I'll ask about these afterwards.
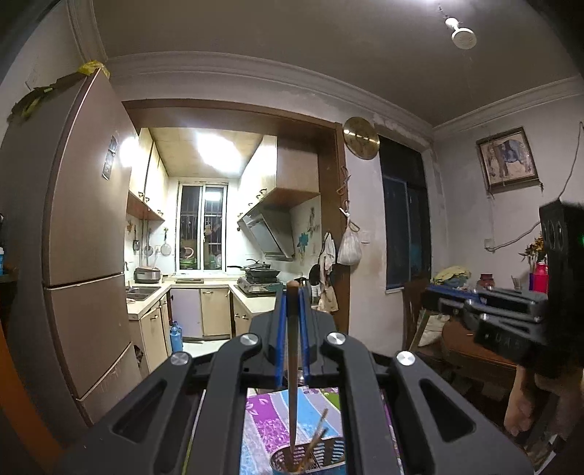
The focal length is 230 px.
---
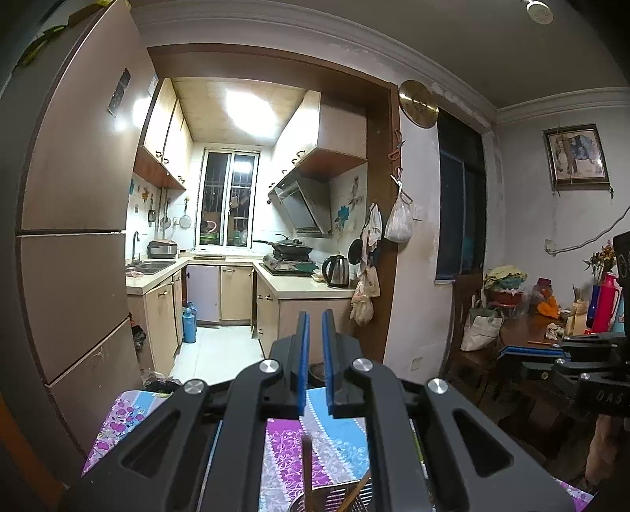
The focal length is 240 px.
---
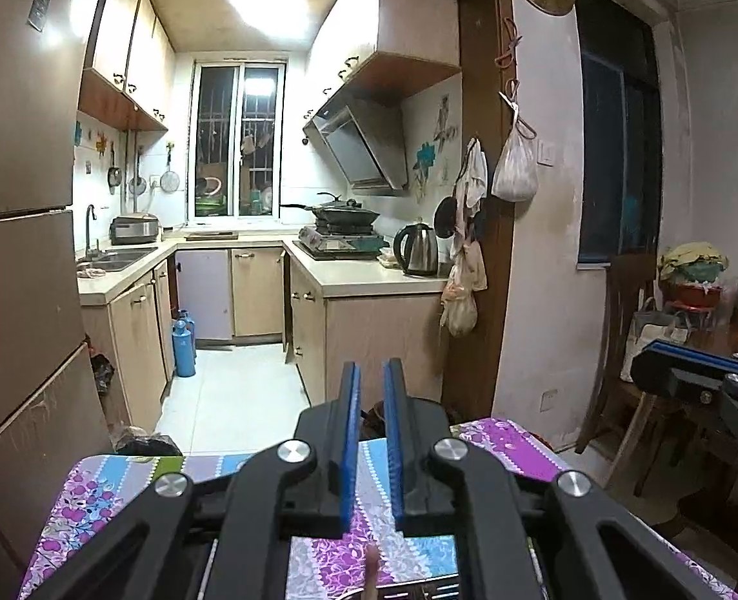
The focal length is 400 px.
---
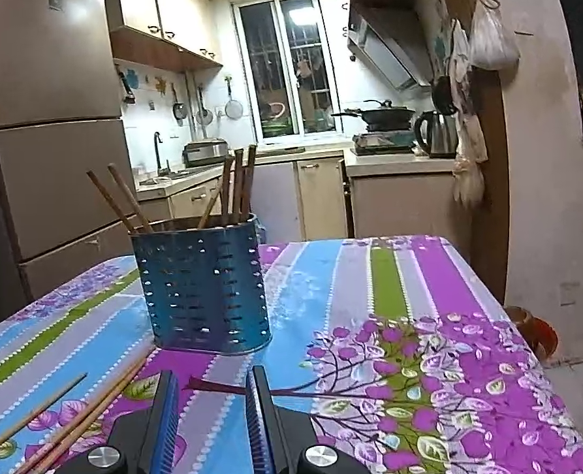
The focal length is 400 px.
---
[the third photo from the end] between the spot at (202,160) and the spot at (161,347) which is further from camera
the spot at (202,160)
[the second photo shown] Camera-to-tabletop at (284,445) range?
~0.36 meters
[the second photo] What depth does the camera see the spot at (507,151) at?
~1.56 meters
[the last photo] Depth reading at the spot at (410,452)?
~0.25 meters
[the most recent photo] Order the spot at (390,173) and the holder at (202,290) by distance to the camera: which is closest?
the holder at (202,290)
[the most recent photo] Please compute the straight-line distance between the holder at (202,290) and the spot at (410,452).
~0.26 meters
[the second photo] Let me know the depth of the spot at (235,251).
~3.05 meters
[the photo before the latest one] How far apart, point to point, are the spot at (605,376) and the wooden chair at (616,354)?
~0.11 meters
